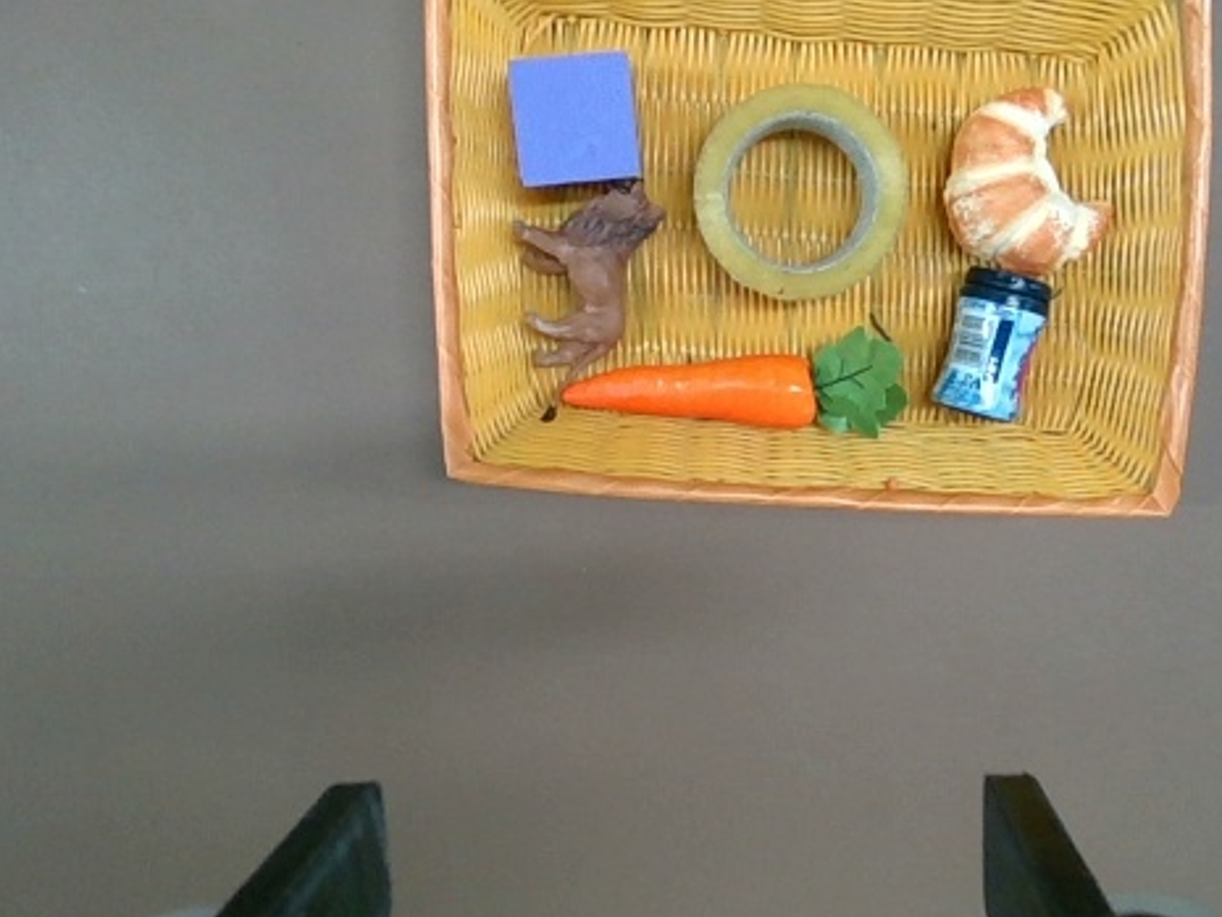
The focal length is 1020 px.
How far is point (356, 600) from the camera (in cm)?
59.9
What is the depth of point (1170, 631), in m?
0.617
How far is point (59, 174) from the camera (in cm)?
56.3
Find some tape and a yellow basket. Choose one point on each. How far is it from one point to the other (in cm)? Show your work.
Tape: at (805, 106), depth ≈ 52.9 cm
Yellow basket: at (921, 27), depth ≈ 54.6 cm
Gap in the image plane ≈ 7.9 cm
Depth gap = 54.6 - 52.9 = 1.7 cm
Total distance = √(gap in the image plane² + depth gap²) = √(7.9² + 1.7²) = 8.1 cm
